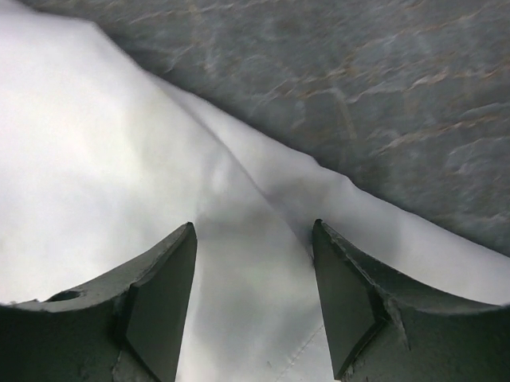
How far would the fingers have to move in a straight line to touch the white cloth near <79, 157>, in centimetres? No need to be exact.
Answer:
9
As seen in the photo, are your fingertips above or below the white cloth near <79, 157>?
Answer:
below
